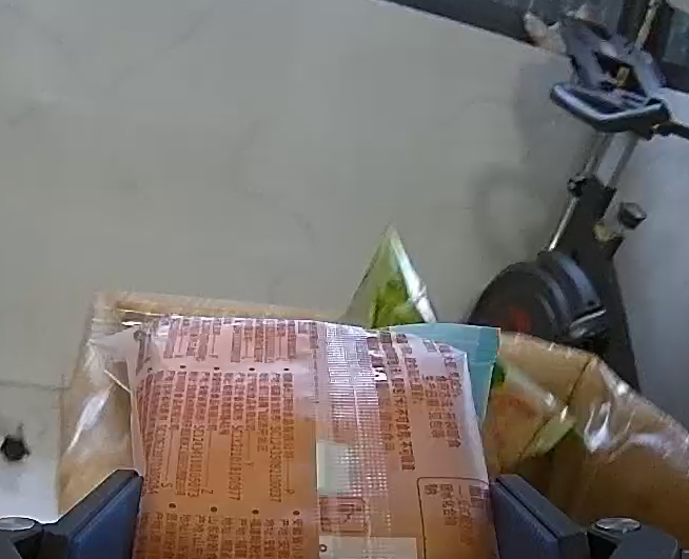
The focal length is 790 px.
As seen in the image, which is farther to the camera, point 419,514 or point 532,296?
point 532,296

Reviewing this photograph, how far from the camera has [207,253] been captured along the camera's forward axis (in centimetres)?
170.5

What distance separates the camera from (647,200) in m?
1.707

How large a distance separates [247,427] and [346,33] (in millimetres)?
1601

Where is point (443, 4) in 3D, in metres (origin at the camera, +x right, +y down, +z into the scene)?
(0.233, -0.643, 1.765)

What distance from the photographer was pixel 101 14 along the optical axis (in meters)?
1.475

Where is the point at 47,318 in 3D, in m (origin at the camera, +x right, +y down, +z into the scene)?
(-0.644, 0.083, 1.636)

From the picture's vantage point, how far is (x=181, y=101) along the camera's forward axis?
158.2 cm

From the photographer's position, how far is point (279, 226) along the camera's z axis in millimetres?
1735

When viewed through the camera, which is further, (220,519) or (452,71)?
(452,71)

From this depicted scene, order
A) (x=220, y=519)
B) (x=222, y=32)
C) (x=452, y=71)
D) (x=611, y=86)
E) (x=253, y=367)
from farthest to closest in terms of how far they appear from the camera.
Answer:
1. (x=452, y=71)
2. (x=222, y=32)
3. (x=611, y=86)
4. (x=253, y=367)
5. (x=220, y=519)

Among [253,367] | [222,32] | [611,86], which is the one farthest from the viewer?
[222,32]

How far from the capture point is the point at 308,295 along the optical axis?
1.806m

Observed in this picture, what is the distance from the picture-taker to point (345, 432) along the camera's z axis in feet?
0.458

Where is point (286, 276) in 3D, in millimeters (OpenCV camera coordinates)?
(-132, -7, 1779)

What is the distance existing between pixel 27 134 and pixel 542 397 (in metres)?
1.373

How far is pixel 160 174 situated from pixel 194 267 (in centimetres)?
22.3

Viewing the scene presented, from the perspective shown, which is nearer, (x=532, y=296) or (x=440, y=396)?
(x=440, y=396)

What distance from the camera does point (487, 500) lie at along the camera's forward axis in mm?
134

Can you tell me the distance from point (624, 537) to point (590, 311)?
141.6 centimetres

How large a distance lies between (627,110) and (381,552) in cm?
114.3

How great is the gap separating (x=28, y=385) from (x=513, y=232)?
1.197 m

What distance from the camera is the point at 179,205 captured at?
165.0 centimetres
